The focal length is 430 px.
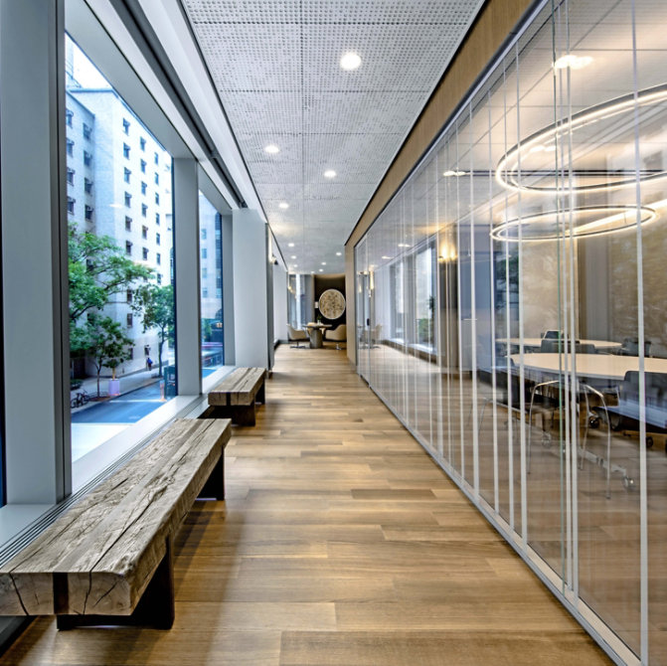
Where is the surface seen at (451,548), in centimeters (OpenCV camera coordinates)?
(62, 112, 223)

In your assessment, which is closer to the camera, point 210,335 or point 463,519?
point 463,519

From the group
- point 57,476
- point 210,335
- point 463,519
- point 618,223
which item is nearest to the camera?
point 618,223

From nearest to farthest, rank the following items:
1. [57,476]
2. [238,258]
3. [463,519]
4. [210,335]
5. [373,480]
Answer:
[57,476], [463,519], [373,480], [210,335], [238,258]

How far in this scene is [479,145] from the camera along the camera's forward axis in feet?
8.43

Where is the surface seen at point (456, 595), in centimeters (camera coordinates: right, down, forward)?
(53, 114, 184)

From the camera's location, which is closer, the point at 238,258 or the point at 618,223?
the point at 618,223

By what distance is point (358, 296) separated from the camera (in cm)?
879

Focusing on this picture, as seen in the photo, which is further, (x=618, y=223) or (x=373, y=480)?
(x=373, y=480)

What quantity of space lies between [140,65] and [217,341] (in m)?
4.49

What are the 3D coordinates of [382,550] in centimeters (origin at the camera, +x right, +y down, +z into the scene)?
(25, 112, 221)

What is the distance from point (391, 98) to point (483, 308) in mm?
2174

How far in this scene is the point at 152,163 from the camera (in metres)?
3.93

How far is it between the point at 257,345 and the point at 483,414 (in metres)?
5.70

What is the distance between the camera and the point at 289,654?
1527 mm

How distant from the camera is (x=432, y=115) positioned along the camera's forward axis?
11.6ft

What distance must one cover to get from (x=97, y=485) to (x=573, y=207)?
2.40m

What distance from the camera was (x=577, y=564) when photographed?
1.67 meters

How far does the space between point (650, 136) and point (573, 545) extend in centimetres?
148

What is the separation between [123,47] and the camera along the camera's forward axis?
271 cm

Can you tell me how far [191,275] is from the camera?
4426mm

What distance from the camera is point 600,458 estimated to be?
1.53 metres

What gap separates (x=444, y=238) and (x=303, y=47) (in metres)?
1.65
